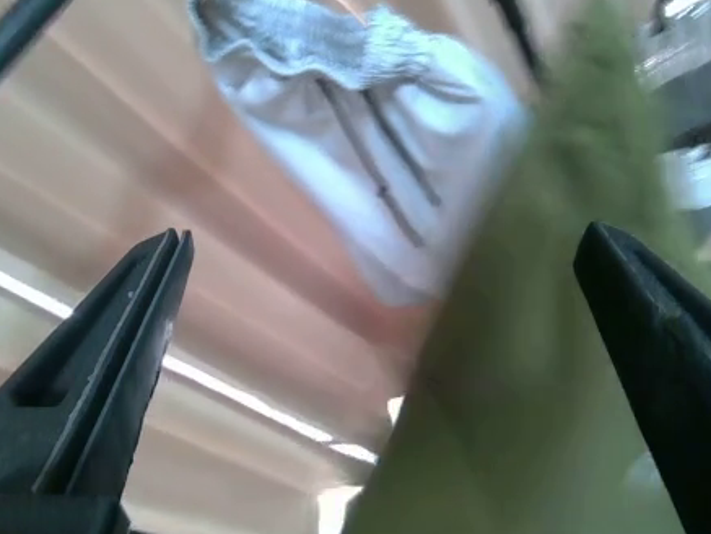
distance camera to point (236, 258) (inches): 31.9
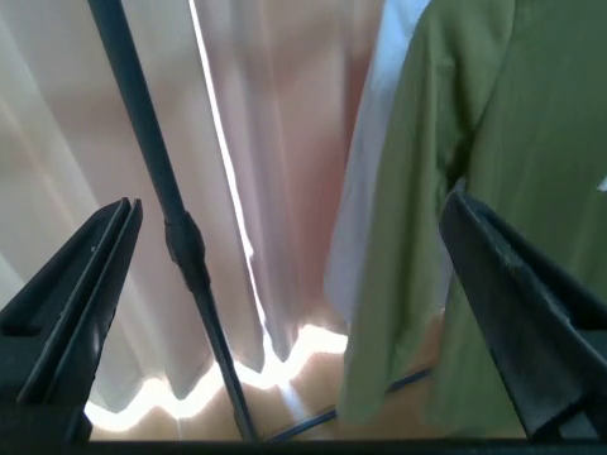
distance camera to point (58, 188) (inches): 23.9
